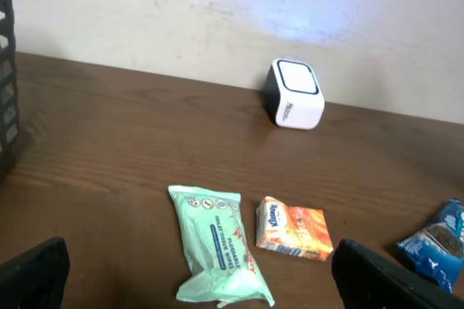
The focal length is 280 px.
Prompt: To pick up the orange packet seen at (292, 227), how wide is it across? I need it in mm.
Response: About 52 millimeters.

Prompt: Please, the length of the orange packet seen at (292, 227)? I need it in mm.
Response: Best guess, 77 millimeters.

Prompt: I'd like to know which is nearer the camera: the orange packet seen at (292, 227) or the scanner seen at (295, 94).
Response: The orange packet, I think.

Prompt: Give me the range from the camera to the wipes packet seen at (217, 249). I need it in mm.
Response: I'd say 254 millimeters.

